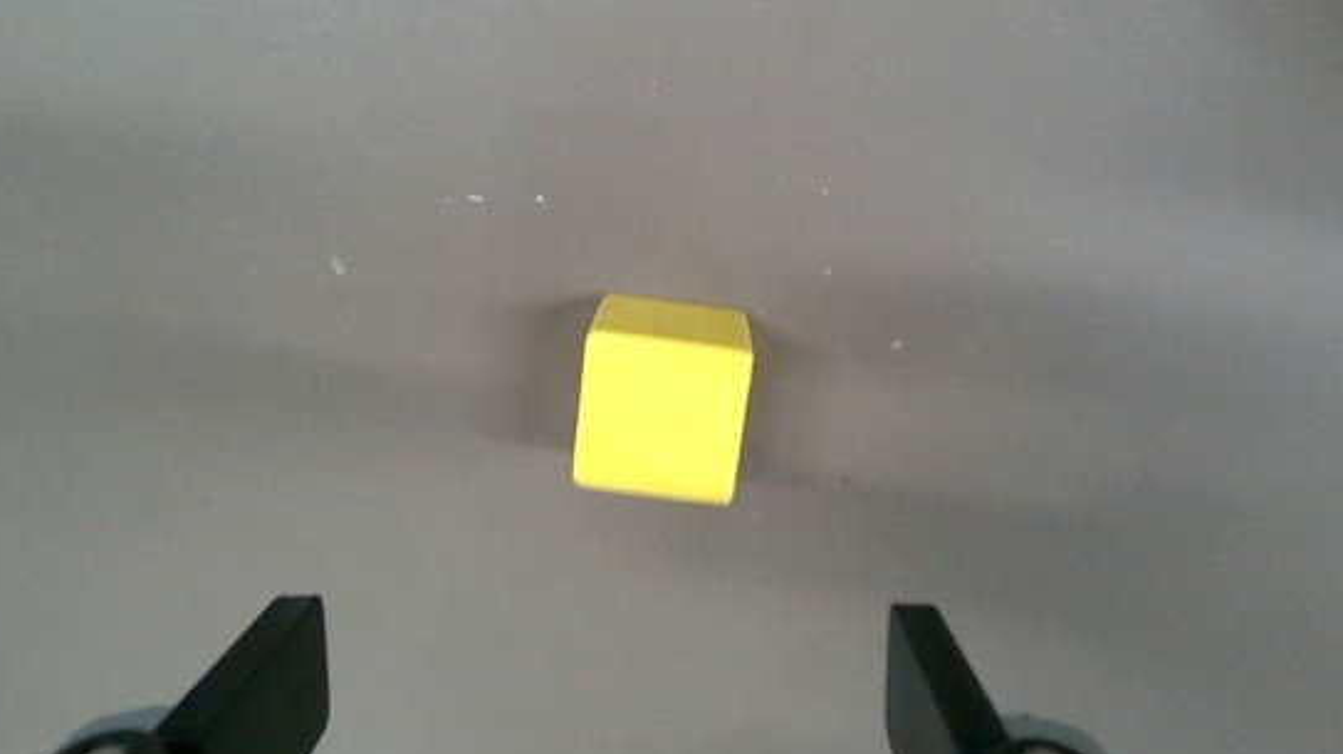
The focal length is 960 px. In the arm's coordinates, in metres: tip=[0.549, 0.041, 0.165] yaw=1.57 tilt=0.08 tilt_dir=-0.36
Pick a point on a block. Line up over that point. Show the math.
Block: at (666, 399)
Spot straight below the gripper: (650, 397)
Gap right in the image: about 0.005 m
Gap up in the image: about 0.000 m
Image right, in the arm's axes = (cos(yaw), sin(yaw)) = (cos(1.57), sin(1.57)) = (0.001, 1.000)
Image up, in the arm's axes = (-sin(yaw), cos(yaw)) = (-1.000, 0.001)
Move = gap right * image right + gap up * image up = 0.005 * (0.001, 1.000) + 0.000 * (-1.000, 0.001) = (0.000, 0.005) m
New position = tip + move = (0.549, 0.041) + (0.000, 0.005) = (0.549, 0.046) m
Distance to move = sqrt(0.000^2 + 0.005^2) = 0.005 m
Already lined up (within 0.02 m)? 0.005 < 0.02, so yes
